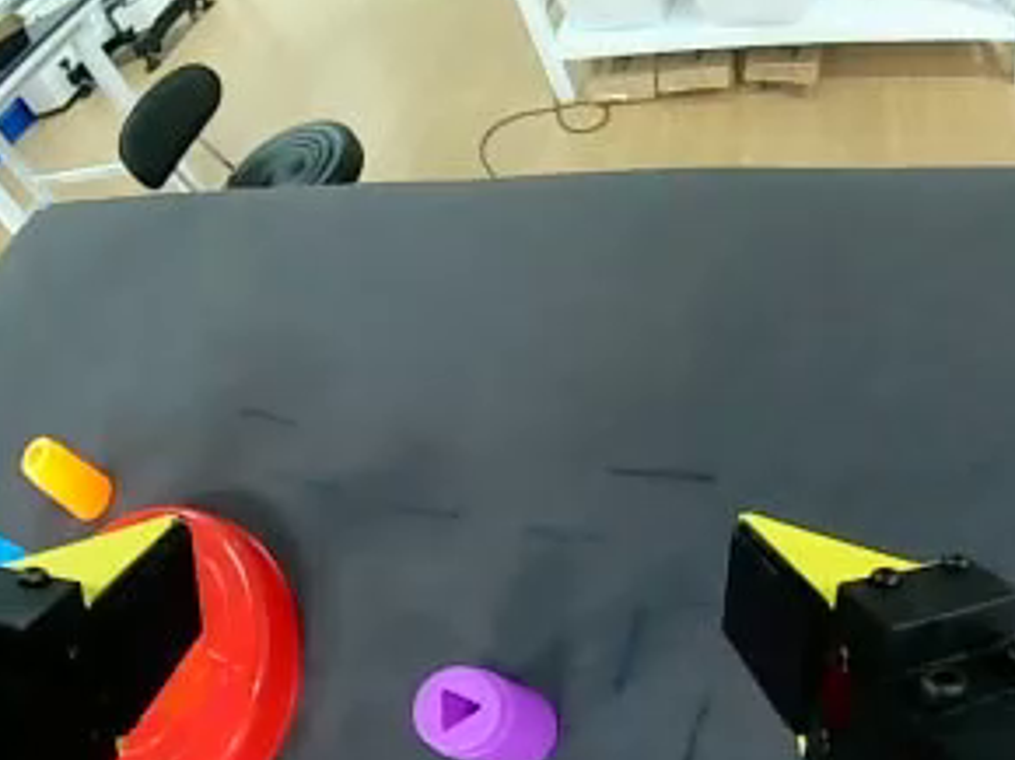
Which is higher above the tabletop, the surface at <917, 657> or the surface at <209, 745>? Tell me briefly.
The surface at <917, 657> is higher.
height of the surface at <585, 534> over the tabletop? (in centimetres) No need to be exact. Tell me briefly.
Its height is 0 centimetres.
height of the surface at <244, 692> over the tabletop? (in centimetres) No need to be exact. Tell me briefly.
Its height is 2 centimetres.
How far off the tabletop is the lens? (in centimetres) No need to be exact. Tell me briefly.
The camera is at 28 centimetres.
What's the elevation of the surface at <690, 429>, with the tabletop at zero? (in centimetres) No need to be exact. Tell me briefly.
Its height is 0 centimetres.
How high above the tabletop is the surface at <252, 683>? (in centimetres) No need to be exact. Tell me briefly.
It's 2 centimetres up.
